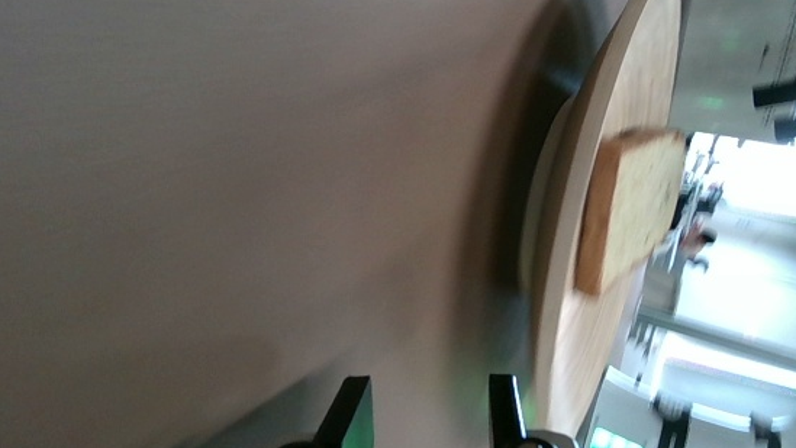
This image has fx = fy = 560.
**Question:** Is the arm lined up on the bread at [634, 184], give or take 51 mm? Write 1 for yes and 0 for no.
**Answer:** 0

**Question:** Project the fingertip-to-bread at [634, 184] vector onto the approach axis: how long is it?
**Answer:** Approx. 164 mm

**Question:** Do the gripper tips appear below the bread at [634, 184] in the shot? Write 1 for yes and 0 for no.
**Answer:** 1

